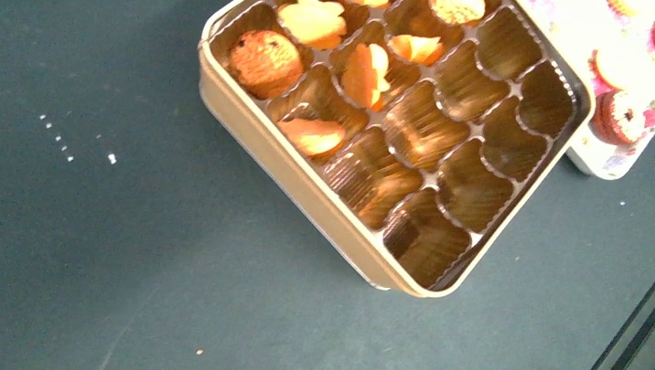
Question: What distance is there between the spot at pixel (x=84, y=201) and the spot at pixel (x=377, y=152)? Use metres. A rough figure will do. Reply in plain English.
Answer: The distance separating the spot at pixel (x=84, y=201) and the spot at pixel (x=377, y=152) is roughly 0.16 m.

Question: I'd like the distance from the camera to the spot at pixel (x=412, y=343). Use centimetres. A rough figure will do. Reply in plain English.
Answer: The spot at pixel (x=412, y=343) sits 25 cm from the camera.

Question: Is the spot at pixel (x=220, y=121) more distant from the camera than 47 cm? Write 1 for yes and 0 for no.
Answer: 0

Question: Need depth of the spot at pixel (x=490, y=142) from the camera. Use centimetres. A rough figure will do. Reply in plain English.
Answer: The camera is separated from the spot at pixel (x=490, y=142) by 27 cm.

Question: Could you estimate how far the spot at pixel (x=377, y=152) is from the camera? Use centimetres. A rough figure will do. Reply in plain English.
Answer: The z-distance from the camera to the spot at pixel (x=377, y=152) is 22 cm.

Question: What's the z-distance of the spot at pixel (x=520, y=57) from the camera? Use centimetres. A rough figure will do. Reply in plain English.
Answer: The range from the camera to the spot at pixel (x=520, y=57) is 26 cm.

